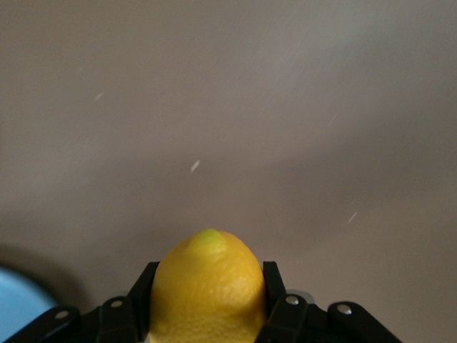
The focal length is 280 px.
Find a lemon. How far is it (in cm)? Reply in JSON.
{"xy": [208, 291], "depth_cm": 11.3}
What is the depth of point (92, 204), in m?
0.254
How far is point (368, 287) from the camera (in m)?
0.283
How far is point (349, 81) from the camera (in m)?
0.242
